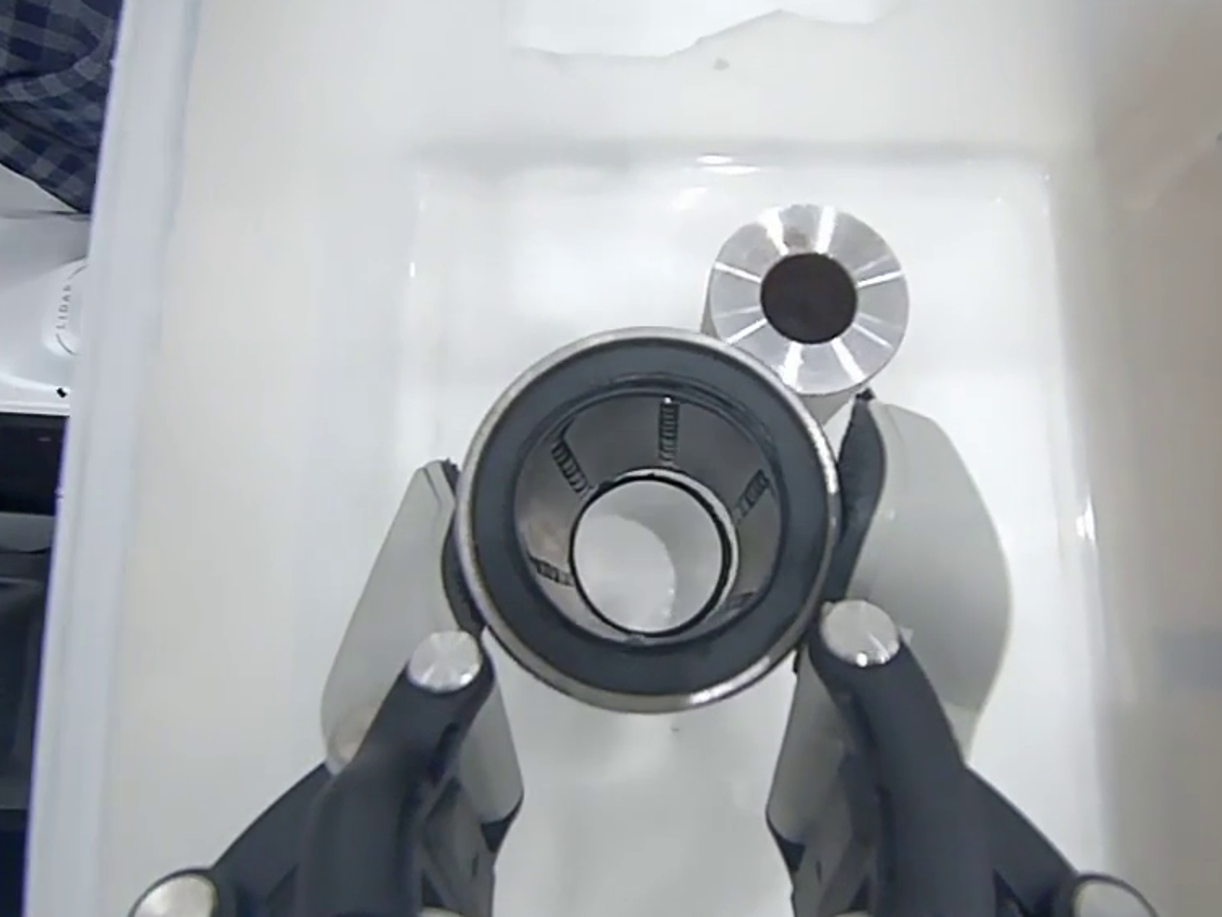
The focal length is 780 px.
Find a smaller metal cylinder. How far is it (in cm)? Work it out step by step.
Position in the image: (804, 289)
Edges: (731, 236), (891, 358)
Span in the image = sqrt((891 - 731)^2 + (358 - 236)^2) = 201 px
Real span: about 3.8 cm
Depth = focal length * real span / span in the image = 780 * 3.8 / 201 = 14.7 cm
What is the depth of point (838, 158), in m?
0.203
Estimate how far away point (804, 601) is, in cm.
10.5
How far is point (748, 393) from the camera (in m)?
0.116
